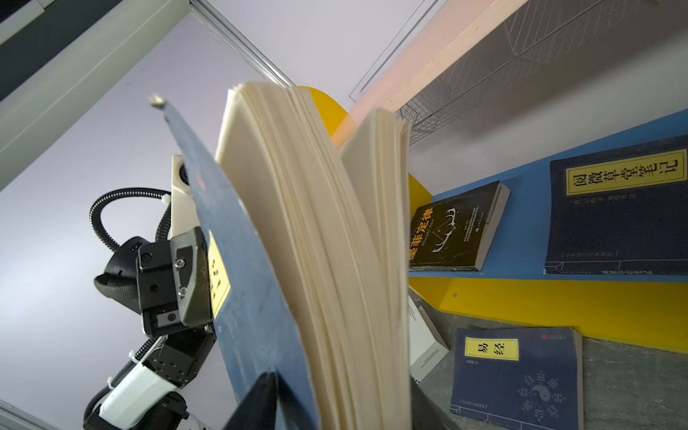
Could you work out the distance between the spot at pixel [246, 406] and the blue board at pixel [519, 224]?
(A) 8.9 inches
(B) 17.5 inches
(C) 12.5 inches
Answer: (B) 17.5 inches
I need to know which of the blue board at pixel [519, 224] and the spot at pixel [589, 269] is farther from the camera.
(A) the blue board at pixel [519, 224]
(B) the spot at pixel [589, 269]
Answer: (A) the blue board at pixel [519, 224]
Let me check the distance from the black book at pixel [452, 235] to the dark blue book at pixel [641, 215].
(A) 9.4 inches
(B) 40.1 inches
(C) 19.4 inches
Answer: (A) 9.4 inches
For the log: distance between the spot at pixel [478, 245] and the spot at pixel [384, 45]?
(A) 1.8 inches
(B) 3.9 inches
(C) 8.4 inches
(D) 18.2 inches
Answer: (D) 18.2 inches
